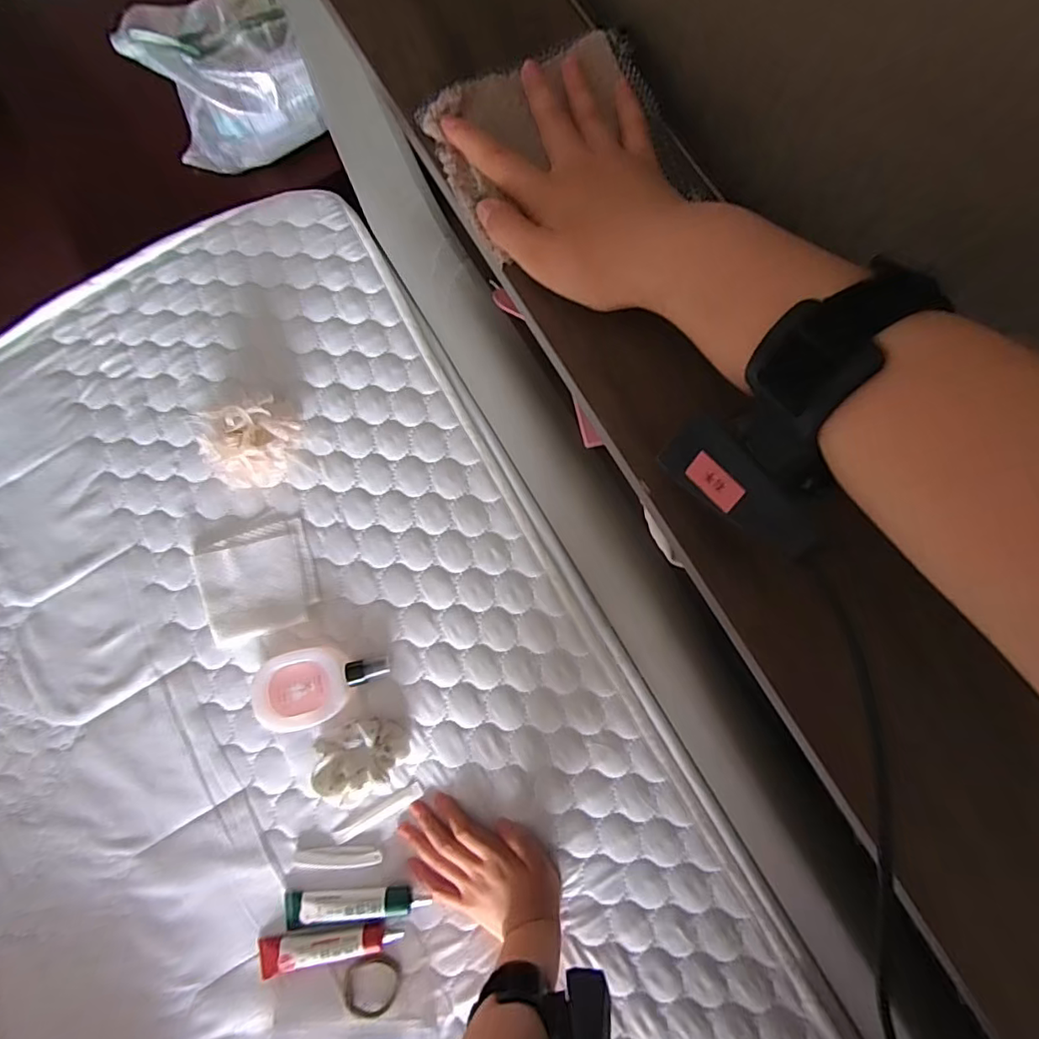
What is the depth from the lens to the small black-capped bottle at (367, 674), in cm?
52.3
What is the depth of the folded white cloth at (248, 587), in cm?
53.6
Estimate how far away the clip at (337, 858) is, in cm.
50.8
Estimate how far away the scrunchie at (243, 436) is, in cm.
53.4
